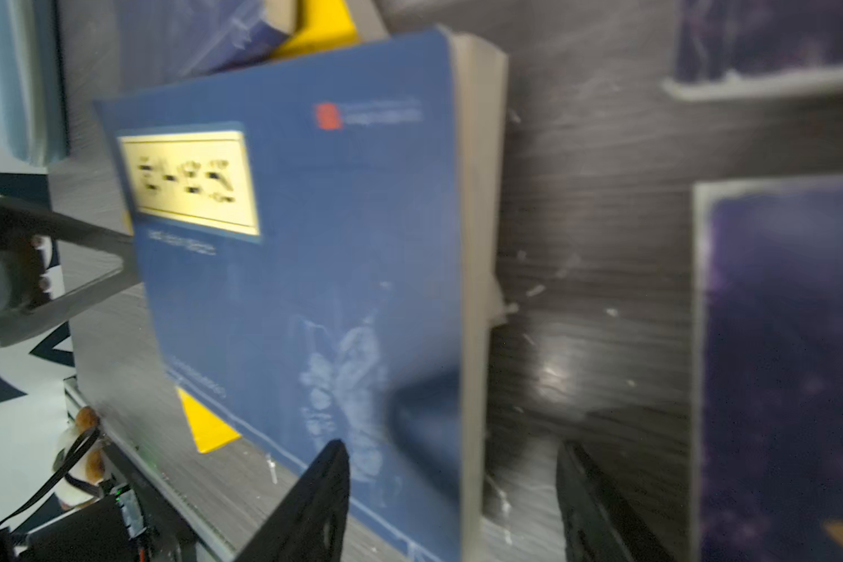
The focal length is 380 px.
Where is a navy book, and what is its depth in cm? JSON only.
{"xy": [311, 204], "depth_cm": 10.2}
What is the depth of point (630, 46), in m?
0.08
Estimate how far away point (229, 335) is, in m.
0.14
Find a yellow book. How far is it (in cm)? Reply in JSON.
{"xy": [340, 20], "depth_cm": 10.9}
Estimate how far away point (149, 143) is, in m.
0.14
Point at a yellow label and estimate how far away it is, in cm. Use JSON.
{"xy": [188, 172], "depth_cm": 13.5}
